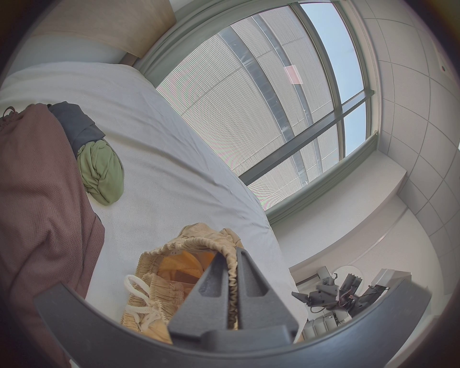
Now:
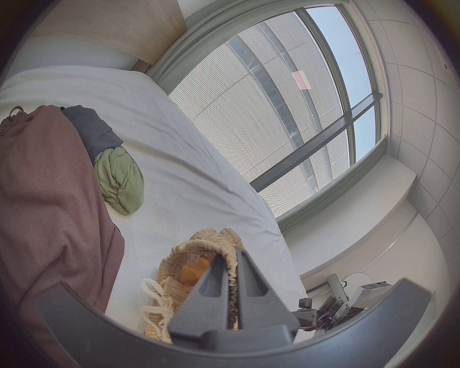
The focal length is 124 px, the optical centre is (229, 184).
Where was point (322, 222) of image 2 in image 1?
[311, 215]
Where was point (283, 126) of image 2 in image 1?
[275, 120]
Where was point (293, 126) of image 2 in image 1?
[285, 120]
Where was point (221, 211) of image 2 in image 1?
[205, 203]
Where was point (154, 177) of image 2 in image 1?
[136, 169]
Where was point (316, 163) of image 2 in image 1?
[307, 157]
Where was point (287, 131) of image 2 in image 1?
[278, 125]
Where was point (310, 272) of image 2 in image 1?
[299, 265]
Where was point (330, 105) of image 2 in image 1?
[322, 101]
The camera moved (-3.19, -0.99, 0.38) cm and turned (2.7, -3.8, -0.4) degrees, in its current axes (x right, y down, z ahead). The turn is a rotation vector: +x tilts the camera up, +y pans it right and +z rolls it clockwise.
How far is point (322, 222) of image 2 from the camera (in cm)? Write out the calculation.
In image 1: (311, 215)
Lens distortion: too large to triangulate
Estimated depth: about 166.3 cm
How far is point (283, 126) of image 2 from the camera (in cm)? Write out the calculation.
In image 1: (275, 120)
Lens distortion: too large to triangulate
Estimated depth: about 121.4 cm
